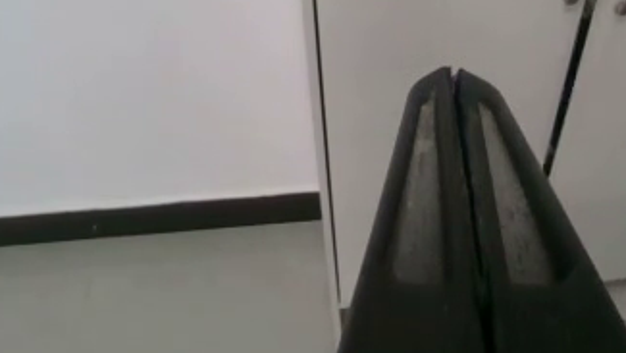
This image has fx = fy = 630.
**I need the actual distance from the point at (576, 12) to the point at (189, 54), not the on-screen one. [millimeters]**
538 millimeters

**Measured from the camera, is the point at (155, 271) farther than the point at (474, 51)? True or false?**
True

**how far away is the point at (576, 12) from the camera in this shot
[millimeters]**
538 millimeters

